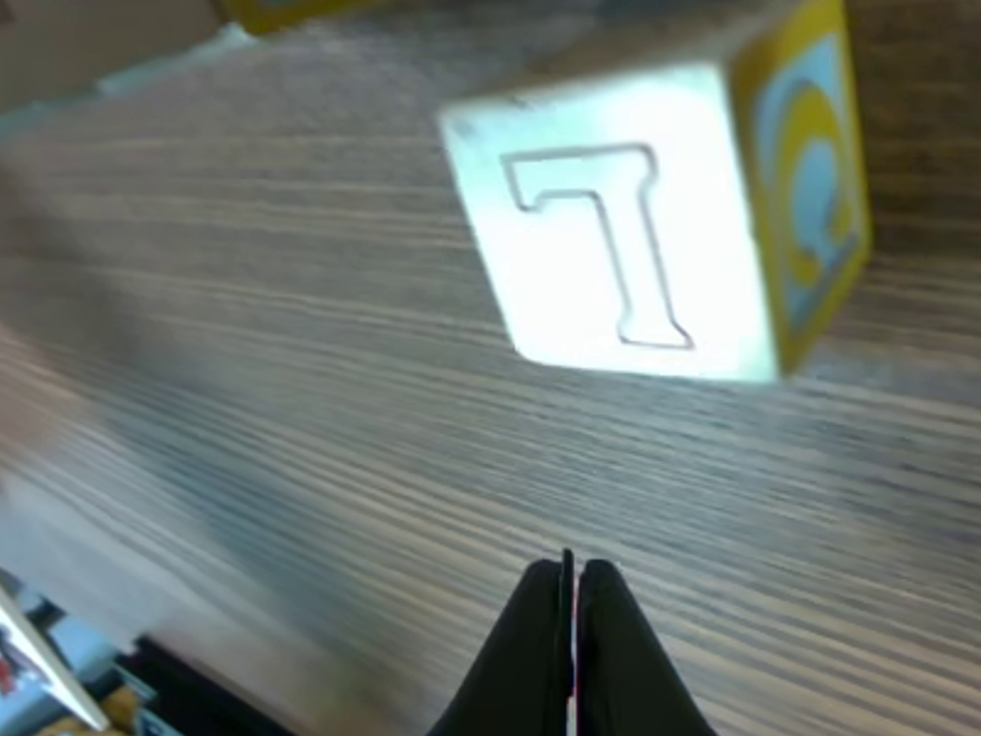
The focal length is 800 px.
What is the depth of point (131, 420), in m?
0.26
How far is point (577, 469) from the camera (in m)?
0.14
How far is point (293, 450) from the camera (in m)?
0.20
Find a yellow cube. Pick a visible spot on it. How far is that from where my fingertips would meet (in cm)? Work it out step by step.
Where the fingertips would meet: pixel (572, 596), depth ≈ 9.5 cm
Yellow cube: pixel (660, 160), depth ≈ 6.4 cm
Forward = object depth − fingertip depth = 6.4 − 9.5 = -3.1 cm
Right of the fingertips ≈ 0.7 cm
Down from the fingertips ≈ -4.6 cm
Straight-line distance = √(forward² + right² + down²) = √((-3.1)² + 0.7² + (-4.6)²) = 5.6 cm
